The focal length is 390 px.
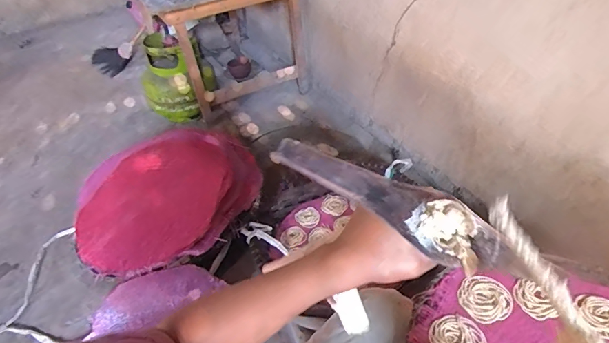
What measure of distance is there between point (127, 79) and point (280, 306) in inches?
64.87

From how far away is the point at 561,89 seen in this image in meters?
0.71

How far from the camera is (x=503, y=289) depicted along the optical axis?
57.1cm

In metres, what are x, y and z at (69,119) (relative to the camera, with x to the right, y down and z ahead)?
(-0.907, -0.201, 1.498)

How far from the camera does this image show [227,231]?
0.88m

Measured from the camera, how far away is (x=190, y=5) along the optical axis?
3.820 ft

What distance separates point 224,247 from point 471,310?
0.57 metres

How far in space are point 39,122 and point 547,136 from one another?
164.0cm

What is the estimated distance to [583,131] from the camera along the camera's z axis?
697 millimetres

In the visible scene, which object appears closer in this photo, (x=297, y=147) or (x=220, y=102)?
(x=297, y=147)

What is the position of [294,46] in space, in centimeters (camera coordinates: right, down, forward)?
(-4.0, -49.9, 154.9)

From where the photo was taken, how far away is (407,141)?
3.833 ft

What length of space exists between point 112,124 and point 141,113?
0.370 feet

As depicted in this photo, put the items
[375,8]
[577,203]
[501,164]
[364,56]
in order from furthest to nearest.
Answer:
[364,56], [375,8], [501,164], [577,203]

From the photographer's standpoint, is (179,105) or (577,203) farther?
(179,105)

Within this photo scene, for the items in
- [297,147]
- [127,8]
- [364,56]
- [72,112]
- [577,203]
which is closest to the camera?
[297,147]

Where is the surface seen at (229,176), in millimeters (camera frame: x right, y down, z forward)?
(-178, 12, 919)

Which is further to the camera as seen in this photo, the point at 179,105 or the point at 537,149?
the point at 179,105

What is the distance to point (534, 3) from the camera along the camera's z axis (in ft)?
2.30

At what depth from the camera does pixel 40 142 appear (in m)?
1.32

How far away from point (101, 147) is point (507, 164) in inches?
50.93

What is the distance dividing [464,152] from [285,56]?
1.18 metres

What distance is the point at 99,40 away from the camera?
2170 millimetres
